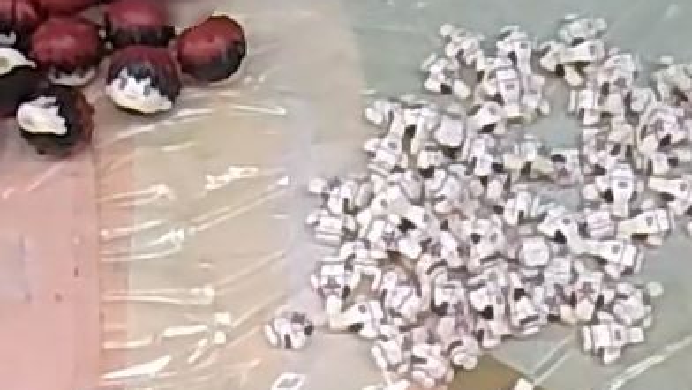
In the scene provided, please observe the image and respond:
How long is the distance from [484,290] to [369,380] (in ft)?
0.125

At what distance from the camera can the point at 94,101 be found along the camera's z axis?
0.985ft

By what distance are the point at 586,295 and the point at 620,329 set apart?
12 millimetres

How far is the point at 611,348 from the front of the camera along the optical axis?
0.278 m

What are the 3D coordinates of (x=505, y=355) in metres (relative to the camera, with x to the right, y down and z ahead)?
(0.042, 0.043, 0.278)

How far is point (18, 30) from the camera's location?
0.962 feet

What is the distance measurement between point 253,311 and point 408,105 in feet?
0.246

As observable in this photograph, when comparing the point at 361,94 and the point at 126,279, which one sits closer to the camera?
the point at 126,279

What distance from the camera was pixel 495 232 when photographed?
287mm

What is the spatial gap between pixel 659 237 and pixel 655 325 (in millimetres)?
25

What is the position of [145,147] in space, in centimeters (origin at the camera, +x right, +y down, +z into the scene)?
(-5.8, -1.4, 29.7)

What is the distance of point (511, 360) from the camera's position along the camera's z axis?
0.277 meters

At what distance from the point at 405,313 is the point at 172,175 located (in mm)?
77

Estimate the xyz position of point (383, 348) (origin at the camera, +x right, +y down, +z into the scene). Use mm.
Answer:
(10, 40, 270)

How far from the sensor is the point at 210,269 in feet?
0.925

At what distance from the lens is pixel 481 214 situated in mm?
291

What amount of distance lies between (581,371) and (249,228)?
0.319 feet

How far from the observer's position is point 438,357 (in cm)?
27.0

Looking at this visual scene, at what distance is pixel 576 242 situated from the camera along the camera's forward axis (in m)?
0.288

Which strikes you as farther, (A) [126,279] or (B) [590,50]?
(B) [590,50]
